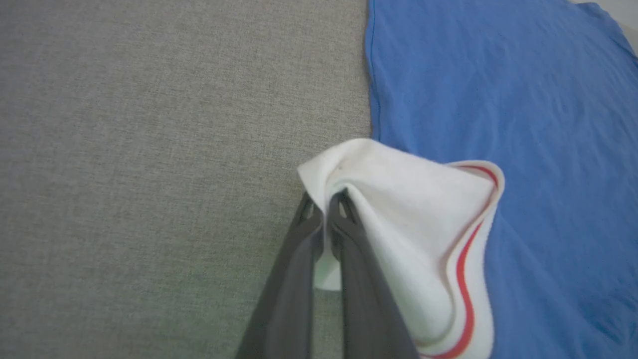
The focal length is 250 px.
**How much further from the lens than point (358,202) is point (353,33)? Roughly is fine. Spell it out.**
Eight centimetres.

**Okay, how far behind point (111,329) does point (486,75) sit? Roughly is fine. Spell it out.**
Eight centimetres.

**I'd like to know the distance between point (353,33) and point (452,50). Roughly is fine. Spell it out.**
Eight centimetres.

